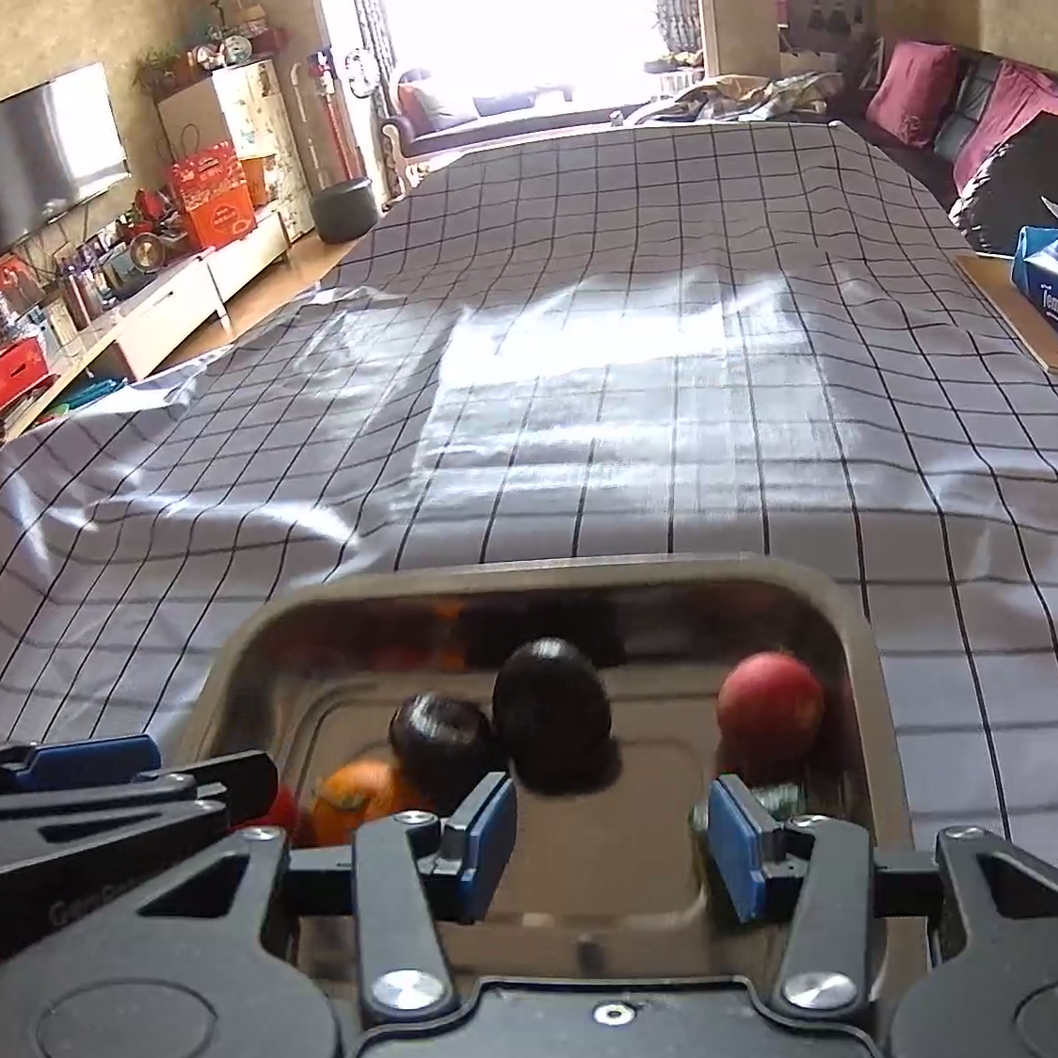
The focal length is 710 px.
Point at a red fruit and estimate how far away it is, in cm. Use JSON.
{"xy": [769, 707], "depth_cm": 21.6}
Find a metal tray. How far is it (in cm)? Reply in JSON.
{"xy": [601, 886], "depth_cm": 21.7}
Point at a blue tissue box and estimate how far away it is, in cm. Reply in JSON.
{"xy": [1057, 274], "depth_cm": 38.5}
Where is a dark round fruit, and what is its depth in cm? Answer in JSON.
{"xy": [445, 741], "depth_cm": 22.3}
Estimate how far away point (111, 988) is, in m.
0.046
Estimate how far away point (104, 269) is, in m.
2.336
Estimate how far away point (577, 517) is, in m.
0.309
